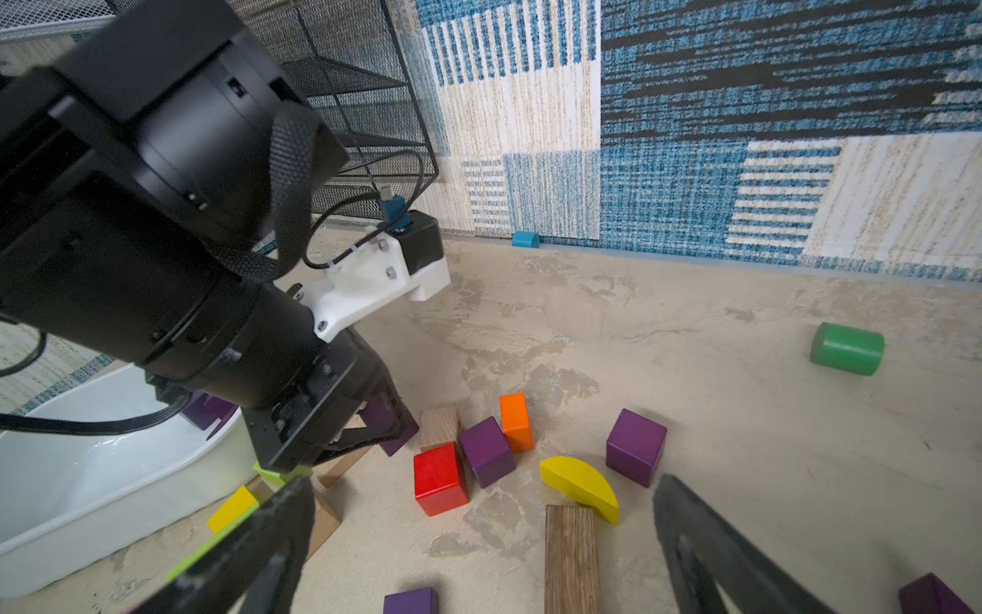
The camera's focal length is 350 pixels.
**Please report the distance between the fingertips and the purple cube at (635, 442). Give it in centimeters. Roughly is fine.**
Around 16 cm

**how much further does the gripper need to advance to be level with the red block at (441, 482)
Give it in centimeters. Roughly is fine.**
Around 10 cm

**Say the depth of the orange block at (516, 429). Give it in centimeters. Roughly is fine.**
Around 25 cm

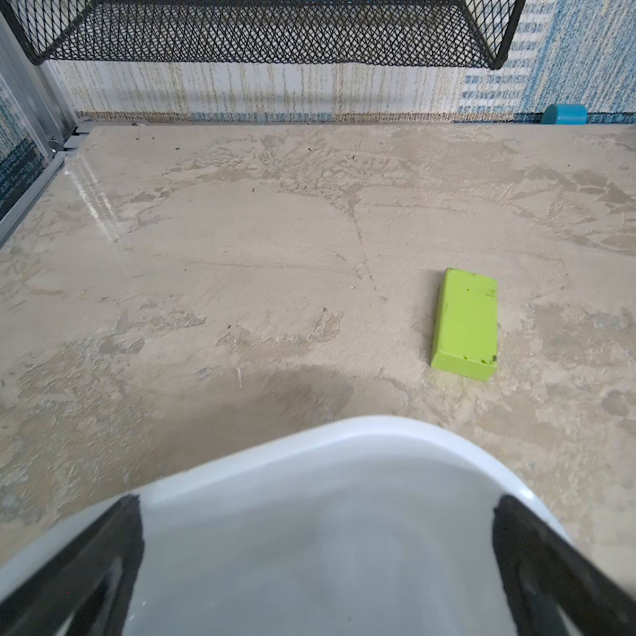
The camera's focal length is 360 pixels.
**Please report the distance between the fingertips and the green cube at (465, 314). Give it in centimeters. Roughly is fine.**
Around 13 cm

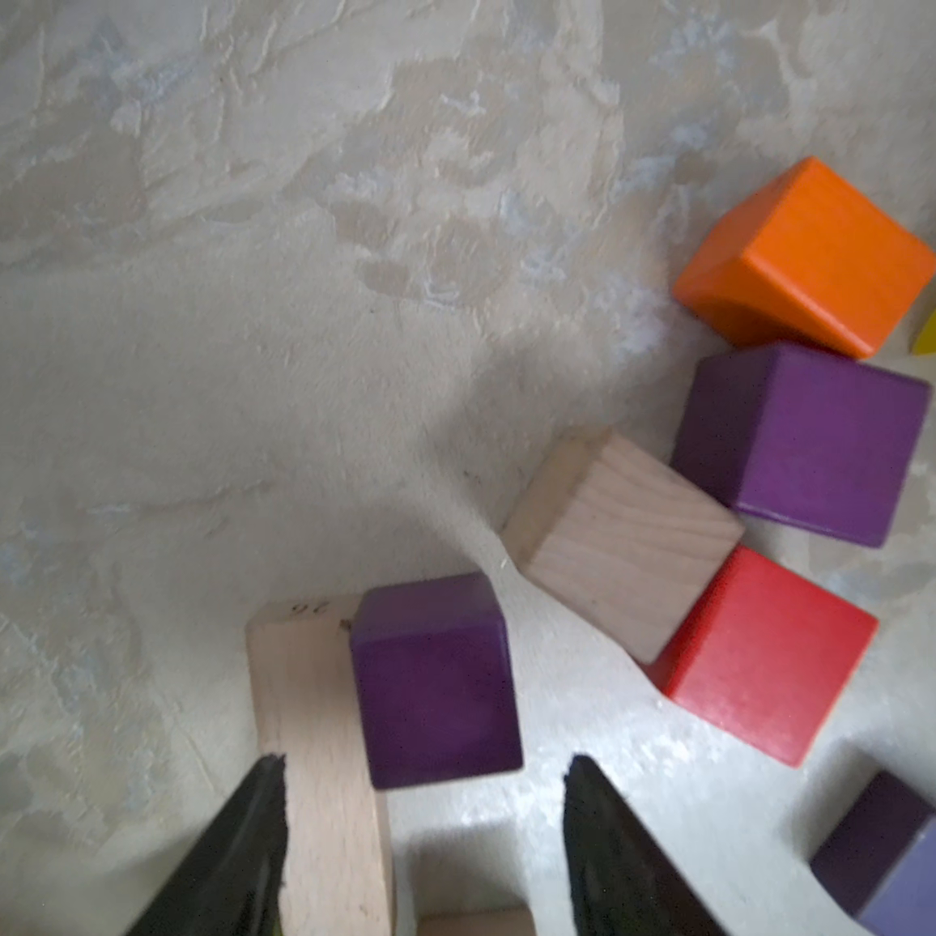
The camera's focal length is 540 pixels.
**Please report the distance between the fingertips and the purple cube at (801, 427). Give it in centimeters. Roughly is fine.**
Around 9 cm

